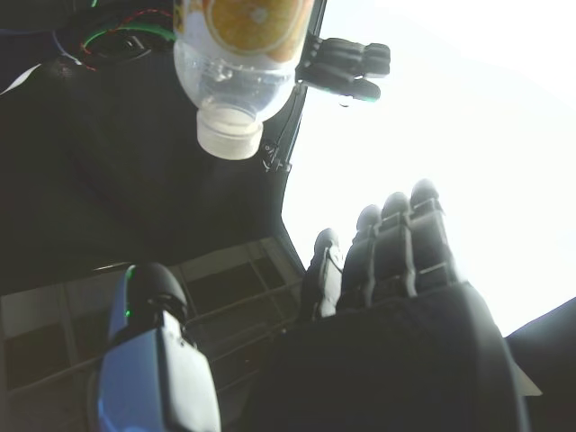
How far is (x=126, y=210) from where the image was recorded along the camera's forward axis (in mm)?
753

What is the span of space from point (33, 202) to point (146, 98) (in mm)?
372

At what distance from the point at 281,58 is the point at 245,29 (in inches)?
0.83

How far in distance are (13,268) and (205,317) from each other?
1580 mm

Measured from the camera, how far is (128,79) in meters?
0.539

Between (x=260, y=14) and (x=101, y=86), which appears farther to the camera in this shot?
(x=101, y=86)

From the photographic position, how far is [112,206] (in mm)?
728

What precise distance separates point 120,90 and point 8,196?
363 mm

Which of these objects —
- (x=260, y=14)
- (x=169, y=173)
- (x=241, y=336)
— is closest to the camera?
(x=260, y=14)

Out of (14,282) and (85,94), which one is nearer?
(85,94)

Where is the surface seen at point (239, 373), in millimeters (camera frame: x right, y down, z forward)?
(-477, 1102, 1998)

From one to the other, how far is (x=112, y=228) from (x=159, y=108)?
38.7 cm

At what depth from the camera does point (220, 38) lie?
4.47 inches

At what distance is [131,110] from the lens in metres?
0.581

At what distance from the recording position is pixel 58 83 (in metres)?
0.493

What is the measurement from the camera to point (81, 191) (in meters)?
0.662

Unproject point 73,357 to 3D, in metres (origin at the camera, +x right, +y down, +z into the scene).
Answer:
(-1.638, 0.975, 1.902)

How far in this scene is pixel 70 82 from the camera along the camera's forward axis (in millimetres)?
501

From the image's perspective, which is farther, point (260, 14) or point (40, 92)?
point (40, 92)

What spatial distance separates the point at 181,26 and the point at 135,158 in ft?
2.135

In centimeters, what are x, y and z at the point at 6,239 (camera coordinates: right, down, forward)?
(-74.3, 5.2, 66.3)

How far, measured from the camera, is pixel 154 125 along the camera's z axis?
625mm

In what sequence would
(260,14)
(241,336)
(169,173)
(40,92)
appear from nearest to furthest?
(260,14)
(40,92)
(169,173)
(241,336)
